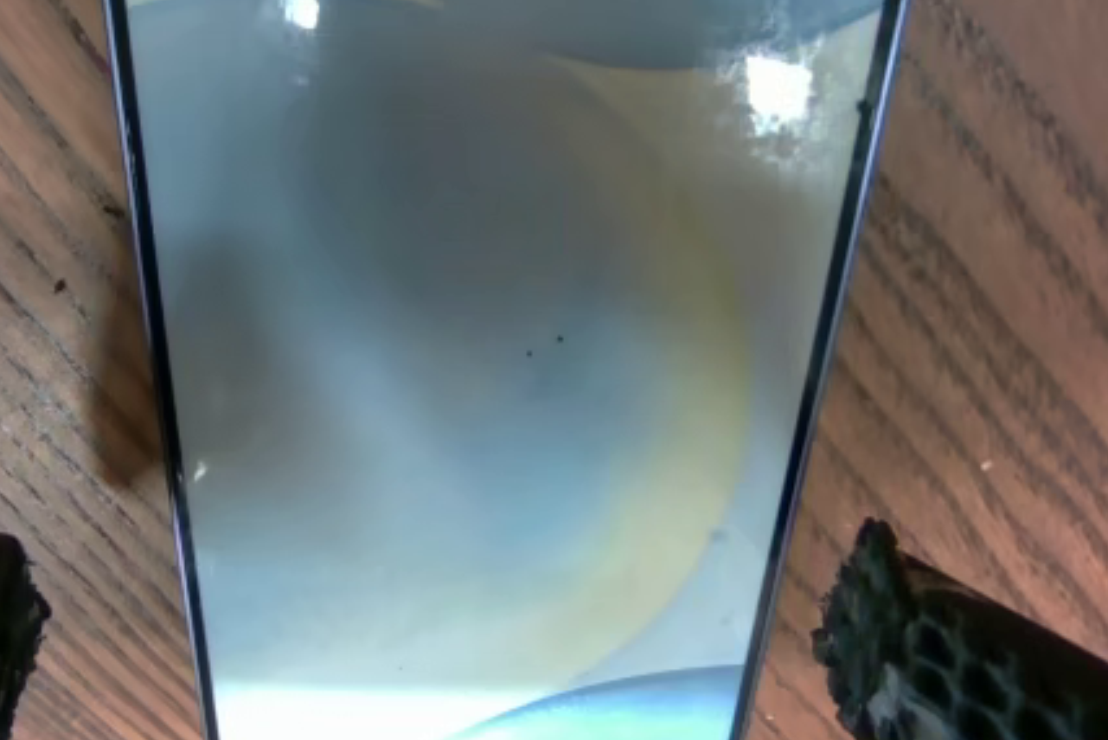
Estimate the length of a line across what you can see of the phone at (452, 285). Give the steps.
True span ~ 7.6 cm
Opposite edges: (144, 285), (847, 285)
Span in the image = 847 - 144 = 703 px
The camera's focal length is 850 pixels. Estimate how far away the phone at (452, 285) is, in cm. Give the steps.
Distance from the camera = focal length * true span / span in the image = 850 * 7.6 / 703 = 9.2 cm
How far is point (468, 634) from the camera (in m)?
0.108
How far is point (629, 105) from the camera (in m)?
0.081
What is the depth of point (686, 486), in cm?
9.9
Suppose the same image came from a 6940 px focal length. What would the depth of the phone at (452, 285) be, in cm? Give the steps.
Distance from the camera = focal length * true span / span in the image = 6940 * 7.6 / 703 = 75.0 cm
